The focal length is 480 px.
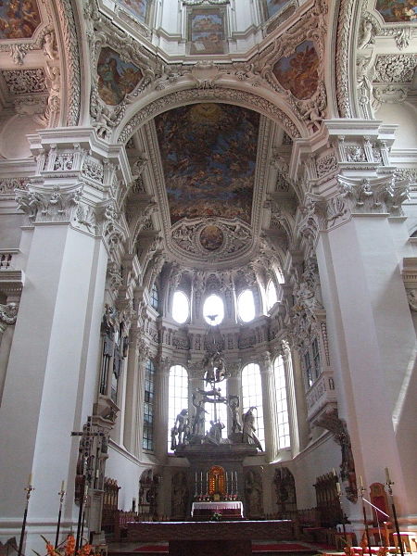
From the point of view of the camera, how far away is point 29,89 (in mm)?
14805

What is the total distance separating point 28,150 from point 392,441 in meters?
12.4

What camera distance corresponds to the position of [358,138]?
42.4ft

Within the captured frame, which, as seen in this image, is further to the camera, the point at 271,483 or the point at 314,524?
the point at 271,483

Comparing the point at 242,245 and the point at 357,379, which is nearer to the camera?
the point at 357,379

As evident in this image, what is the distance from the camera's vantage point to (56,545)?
25.4 feet

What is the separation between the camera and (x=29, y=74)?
14.5 meters

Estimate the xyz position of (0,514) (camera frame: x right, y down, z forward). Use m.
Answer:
(-3.92, 4.47, 8.98)

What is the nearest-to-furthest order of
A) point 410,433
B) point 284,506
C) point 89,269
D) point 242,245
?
point 410,433 → point 89,269 → point 284,506 → point 242,245

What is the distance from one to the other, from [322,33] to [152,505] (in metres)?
17.8

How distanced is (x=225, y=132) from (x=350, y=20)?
20.8 ft

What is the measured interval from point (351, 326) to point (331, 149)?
520 cm

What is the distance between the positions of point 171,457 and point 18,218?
12.8m

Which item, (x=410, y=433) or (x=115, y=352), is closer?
(x=410, y=433)

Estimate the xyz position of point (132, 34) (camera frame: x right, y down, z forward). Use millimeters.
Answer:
(-2307, -7342, 14375)

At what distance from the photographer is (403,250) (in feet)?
38.3

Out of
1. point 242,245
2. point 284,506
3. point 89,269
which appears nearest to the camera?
point 89,269

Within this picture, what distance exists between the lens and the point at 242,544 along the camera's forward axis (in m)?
8.14

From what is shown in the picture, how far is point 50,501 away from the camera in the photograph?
30.3 ft

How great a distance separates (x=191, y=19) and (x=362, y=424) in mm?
14110

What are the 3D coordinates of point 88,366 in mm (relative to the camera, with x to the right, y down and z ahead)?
(-2736, 2018, 10859)

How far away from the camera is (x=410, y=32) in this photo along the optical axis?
13727 millimetres

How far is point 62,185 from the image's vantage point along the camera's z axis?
12.3 meters
